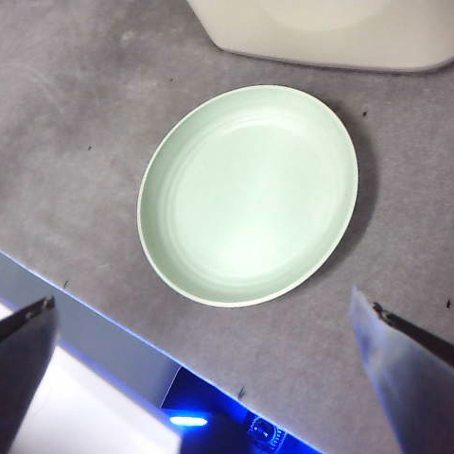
Should the TCP slide left or right to align with the plate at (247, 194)? Right.
From the tips of the fingers, how far forward along the approach axis is the plate? Looks like 24.9 centimetres.
